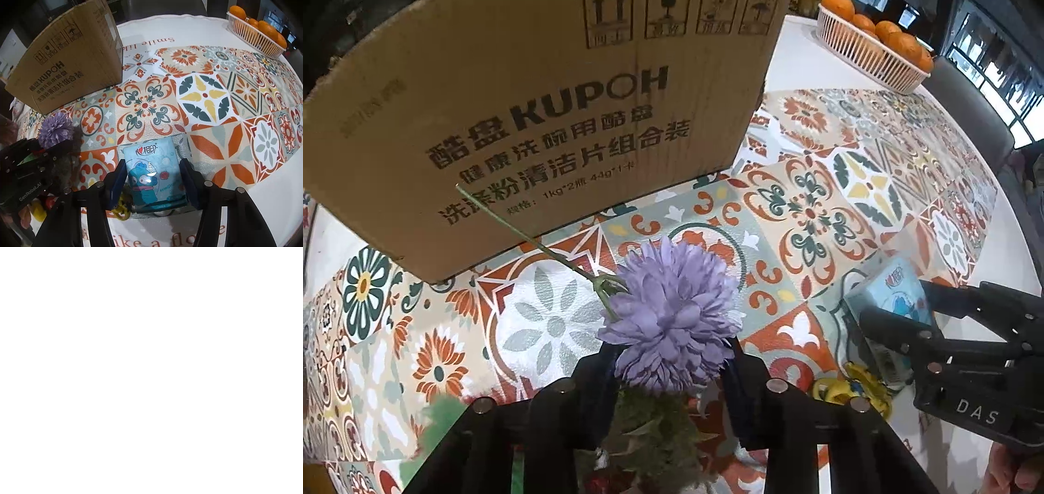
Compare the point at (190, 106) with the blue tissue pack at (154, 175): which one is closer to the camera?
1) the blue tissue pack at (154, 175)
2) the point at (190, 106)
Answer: 1
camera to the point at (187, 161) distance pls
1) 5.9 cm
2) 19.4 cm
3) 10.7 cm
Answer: 3
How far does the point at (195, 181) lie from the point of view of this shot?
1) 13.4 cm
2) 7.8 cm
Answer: 2
